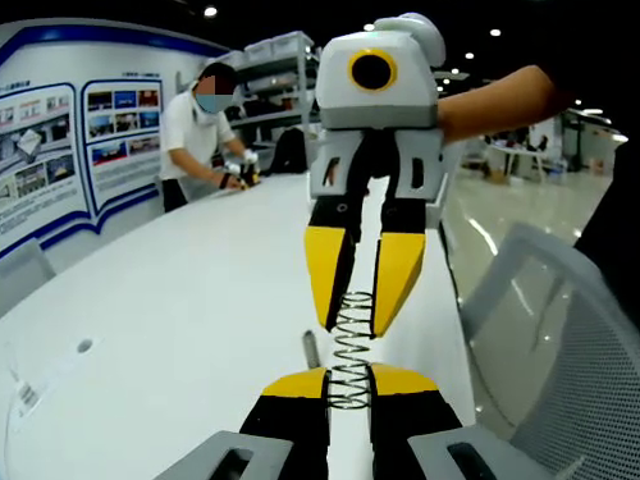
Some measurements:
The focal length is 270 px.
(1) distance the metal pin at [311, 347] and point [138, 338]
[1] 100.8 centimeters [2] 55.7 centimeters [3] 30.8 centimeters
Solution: [3] 30.8 centimeters
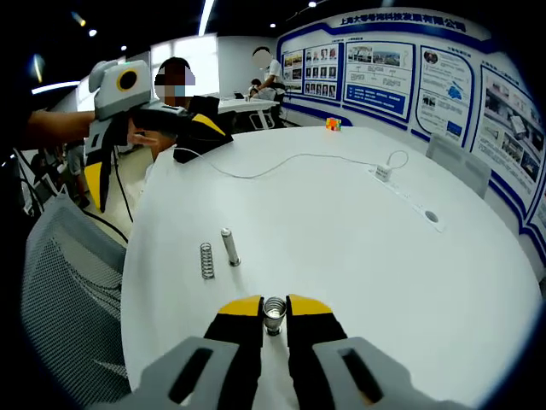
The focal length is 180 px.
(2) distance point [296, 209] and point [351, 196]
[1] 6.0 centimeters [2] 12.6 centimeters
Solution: [2] 12.6 centimeters
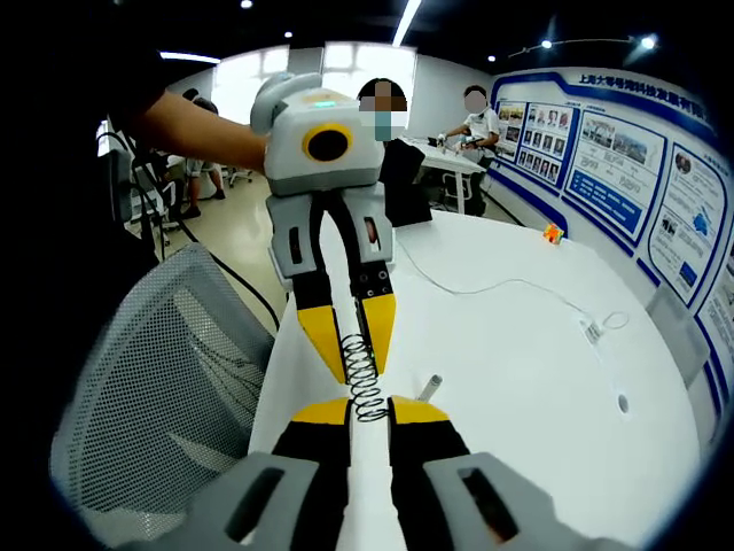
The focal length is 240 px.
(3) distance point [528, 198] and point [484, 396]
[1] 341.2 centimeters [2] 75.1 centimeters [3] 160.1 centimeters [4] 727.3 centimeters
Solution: [1] 341.2 centimeters
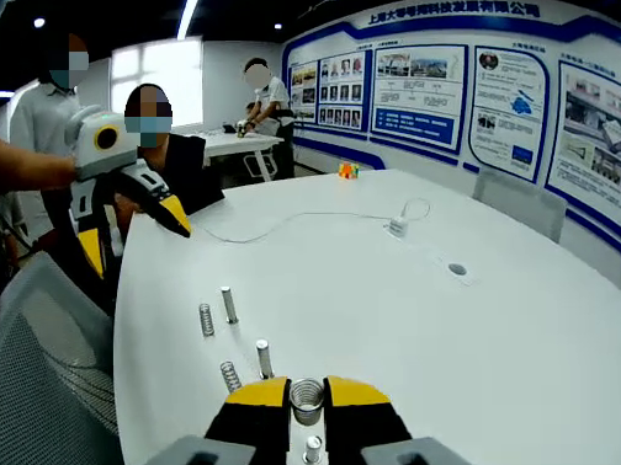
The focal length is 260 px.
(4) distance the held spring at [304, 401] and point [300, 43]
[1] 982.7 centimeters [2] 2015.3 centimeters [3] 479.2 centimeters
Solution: [3] 479.2 centimeters
